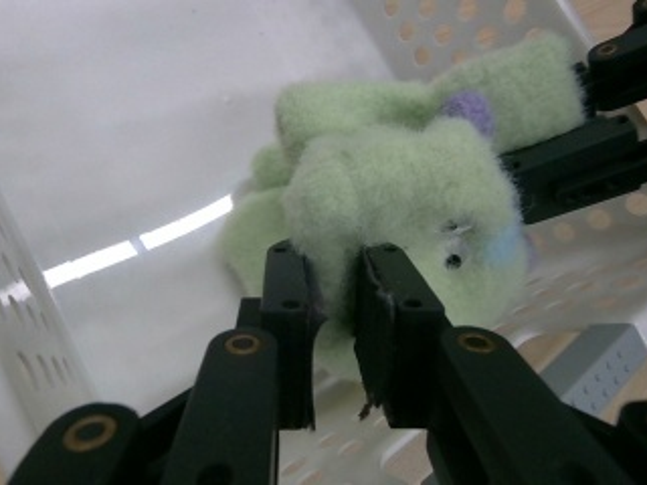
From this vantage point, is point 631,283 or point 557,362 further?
point 631,283

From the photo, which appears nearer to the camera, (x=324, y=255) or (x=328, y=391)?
(x=324, y=255)

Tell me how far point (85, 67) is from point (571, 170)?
0.17 meters

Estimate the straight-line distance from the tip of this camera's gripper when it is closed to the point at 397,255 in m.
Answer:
0.03

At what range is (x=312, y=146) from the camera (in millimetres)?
97

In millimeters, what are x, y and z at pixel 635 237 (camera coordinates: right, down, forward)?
(120, -2, 176)

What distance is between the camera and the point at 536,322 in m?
0.16

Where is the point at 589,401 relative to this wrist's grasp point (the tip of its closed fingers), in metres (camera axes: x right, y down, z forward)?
(0.064, 0.033, 0.000)

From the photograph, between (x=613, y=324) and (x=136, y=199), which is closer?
(x=613, y=324)

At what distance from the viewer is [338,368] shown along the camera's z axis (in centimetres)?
10.7

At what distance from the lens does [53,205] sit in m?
0.15

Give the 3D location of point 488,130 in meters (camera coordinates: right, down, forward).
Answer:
(0.041, -0.028, 0.113)

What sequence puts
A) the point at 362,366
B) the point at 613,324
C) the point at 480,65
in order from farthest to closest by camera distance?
the point at 613,324
the point at 480,65
the point at 362,366

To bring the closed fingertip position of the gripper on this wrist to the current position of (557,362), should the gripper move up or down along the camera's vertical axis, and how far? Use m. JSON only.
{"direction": "down", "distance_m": 0.027}

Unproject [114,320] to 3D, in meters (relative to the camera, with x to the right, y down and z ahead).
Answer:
(-0.073, 0.027, 0.149)

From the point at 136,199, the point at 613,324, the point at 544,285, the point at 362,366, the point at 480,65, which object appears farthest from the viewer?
the point at 544,285

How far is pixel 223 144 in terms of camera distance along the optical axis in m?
0.18

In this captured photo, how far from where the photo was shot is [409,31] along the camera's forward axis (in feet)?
0.72

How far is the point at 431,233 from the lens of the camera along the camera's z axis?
0.330 ft

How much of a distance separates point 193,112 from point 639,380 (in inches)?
10.54

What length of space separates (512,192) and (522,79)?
0.03m

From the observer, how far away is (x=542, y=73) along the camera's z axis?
108 mm

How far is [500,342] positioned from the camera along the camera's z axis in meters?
0.07

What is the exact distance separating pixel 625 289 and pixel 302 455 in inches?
4.80

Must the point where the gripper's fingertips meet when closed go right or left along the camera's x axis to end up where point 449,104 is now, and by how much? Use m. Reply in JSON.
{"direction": "right", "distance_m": 0.030}

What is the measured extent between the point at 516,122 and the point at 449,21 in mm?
114

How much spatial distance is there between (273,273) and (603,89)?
124 millimetres
